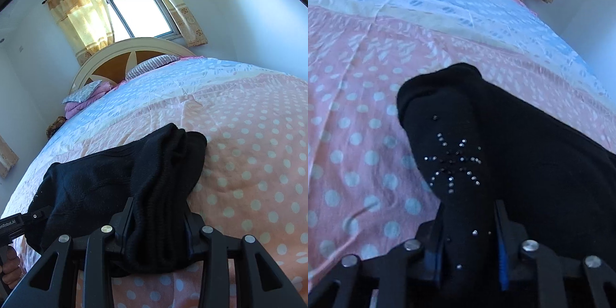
1. Find the distance between the spot at x=456, y=269 and the spot at x=526, y=11. In cm, please. Digits only.
121.7
2. Does the spot at x=342, y=202 sit beyond the 20 centimeters mark from the camera?
no
3. Please report the distance between the lens and the spot at x=404, y=228. In cm, please. Digits only.
11.8
4. Does the spot at x=456, y=269 lie farther from the camera than the spot at x=580, y=120?
no
